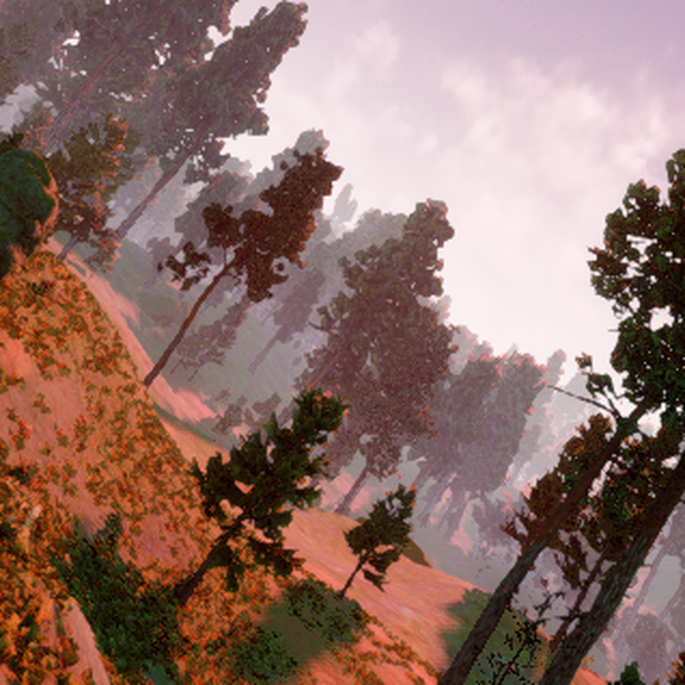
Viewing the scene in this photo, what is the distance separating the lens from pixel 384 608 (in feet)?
134

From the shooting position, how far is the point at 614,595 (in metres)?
32.1

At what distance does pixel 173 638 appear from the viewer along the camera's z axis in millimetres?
24346

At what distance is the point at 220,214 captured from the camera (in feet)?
182

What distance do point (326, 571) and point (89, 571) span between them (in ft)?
72.6

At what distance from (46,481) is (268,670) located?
34.7 feet

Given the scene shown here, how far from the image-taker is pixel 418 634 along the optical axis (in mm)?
40112

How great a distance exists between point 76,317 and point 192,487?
1048cm

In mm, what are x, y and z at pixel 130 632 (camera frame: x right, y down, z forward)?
(-5937, 8032, 22236)

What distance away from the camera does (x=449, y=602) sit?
4961 cm

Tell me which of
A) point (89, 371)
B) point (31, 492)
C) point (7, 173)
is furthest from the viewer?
point (89, 371)

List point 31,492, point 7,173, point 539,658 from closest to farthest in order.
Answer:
1. point 31,492
2. point 7,173
3. point 539,658

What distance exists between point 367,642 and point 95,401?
1553cm

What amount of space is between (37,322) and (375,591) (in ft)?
89.8

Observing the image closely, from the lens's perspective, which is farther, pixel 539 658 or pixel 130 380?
pixel 539 658

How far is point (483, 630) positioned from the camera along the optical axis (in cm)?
3290

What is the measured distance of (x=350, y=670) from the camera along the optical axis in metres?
28.7

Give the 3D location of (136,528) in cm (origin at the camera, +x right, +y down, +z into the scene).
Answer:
(-704, 621, 2648)

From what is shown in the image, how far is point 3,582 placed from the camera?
11.7 m

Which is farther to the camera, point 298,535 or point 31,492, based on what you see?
point 298,535

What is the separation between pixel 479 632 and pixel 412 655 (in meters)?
3.87

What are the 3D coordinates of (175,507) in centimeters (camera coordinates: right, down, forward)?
(-656, 631, 3023)

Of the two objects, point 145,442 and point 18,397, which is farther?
point 145,442
